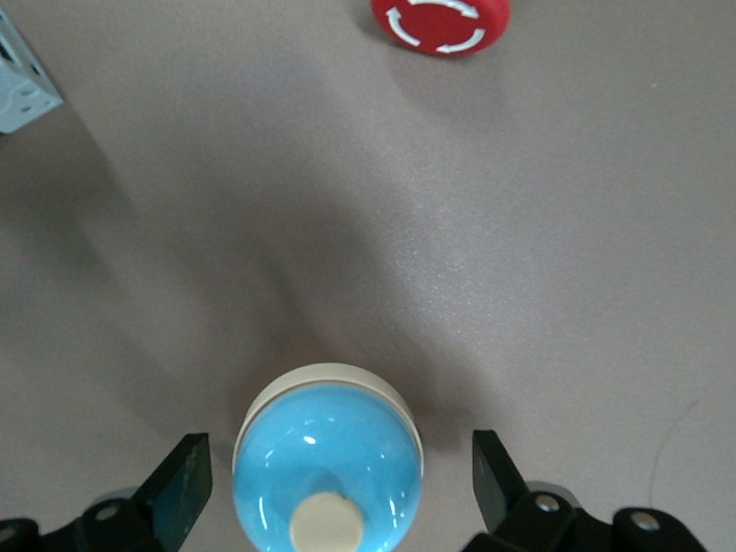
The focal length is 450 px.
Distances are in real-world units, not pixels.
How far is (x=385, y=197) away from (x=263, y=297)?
0.052 meters

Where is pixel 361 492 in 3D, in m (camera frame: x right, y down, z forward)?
(-0.002, 0.057, 0.118)

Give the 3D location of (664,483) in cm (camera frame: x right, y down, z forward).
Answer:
(11.0, 7.7, 16.5)

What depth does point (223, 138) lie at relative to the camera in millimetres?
141

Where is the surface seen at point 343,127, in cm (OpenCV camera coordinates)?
(-0.9, -4.8, 14.2)

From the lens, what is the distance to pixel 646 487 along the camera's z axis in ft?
0.542

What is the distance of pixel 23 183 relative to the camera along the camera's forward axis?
0.139 m

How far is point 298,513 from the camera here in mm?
113

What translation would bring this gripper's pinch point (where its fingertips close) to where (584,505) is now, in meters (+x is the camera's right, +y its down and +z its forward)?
(0.091, 0.025, 0.001)

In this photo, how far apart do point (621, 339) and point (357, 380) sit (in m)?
0.095

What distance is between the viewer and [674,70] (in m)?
0.146

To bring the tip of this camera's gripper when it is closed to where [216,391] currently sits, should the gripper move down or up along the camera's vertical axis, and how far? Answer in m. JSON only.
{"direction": "up", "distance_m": 0.021}

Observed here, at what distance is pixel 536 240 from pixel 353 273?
6.3 cm

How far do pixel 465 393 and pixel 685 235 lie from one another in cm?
9.5

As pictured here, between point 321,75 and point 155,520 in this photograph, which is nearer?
point 155,520

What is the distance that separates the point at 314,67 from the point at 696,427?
0.186 meters

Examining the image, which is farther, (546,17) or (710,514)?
(710,514)

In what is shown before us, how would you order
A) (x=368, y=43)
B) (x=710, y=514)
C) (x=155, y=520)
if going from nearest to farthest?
(x=155, y=520)
(x=368, y=43)
(x=710, y=514)

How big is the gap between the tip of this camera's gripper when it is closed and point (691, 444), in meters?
0.130

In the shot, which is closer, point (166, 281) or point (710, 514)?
point (166, 281)

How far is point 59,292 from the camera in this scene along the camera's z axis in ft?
0.471

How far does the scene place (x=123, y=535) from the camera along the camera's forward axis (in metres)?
0.095

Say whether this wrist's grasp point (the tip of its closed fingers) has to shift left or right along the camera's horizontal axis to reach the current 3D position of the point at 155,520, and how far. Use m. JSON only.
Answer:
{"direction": "left", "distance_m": 0.044}

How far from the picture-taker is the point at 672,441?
0.536ft

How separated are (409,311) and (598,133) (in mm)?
86

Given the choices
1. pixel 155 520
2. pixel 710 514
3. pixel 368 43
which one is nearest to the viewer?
pixel 155 520

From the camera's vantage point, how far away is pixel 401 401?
152 millimetres
